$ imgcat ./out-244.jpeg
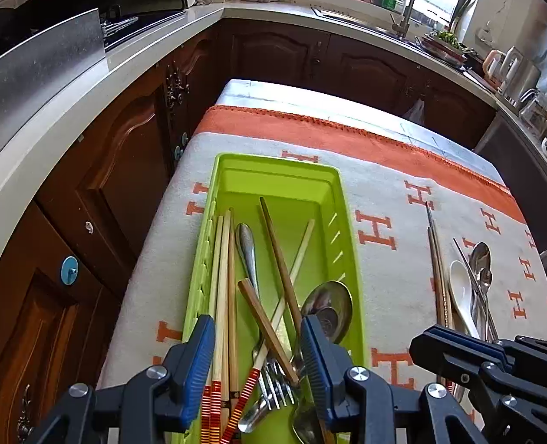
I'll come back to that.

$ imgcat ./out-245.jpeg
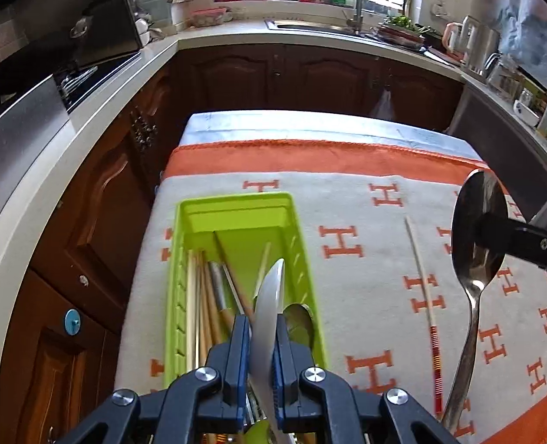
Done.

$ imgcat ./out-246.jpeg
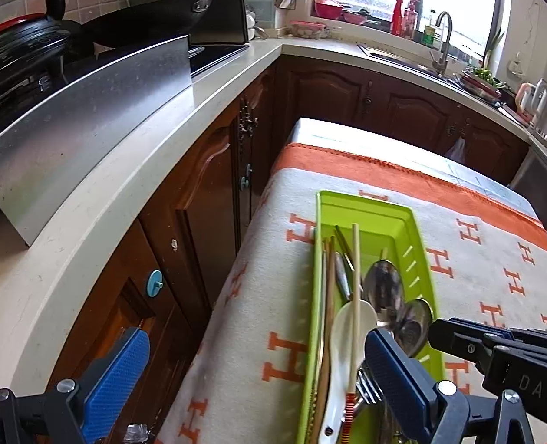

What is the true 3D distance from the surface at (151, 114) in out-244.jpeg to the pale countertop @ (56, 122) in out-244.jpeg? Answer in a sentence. The surface at (151, 114) in out-244.jpeg and the pale countertop @ (56, 122) in out-244.jpeg sit about 29 centimetres from each other.
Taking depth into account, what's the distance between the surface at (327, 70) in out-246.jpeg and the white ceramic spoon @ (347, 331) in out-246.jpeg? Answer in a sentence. Taking depth into account, the surface at (327, 70) in out-246.jpeg and the white ceramic spoon @ (347, 331) in out-246.jpeg are 88 centimetres apart.
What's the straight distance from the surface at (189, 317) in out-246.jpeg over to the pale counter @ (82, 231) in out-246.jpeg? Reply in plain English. Straight-line distance, the surface at (189, 317) in out-246.jpeg to the pale counter @ (82, 231) in out-246.jpeg: 35 centimetres.
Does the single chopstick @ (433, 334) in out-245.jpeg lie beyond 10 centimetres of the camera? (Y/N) Y.
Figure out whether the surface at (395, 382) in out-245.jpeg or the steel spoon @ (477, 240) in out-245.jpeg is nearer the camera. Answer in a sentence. The steel spoon @ (477, 240) in out-245.jpeg and the surface at (395, 382) in out-245.jpeg differ in depth, and the closer of them is the steel spoon @ (477, 240) in out-245.jpeg.
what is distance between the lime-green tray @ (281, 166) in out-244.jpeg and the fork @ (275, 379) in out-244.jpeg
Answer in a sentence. Between the lime-green tray @ (281, 166) in out-244.jpeg and the fork @ (275, 379) in out-244.jpeg, the distance is 18 centimetres.
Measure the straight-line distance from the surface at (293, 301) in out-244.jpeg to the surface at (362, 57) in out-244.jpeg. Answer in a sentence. The distance separating the surface at (293, 301) in out-244.jpeg and the surface at (362, 57) in out-244.jpeg is roughly 89 centimetres.
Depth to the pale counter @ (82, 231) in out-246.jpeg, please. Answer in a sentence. The depth at the pale counter @ (82, 231) in out-246.jpeg is 16 centimetres.
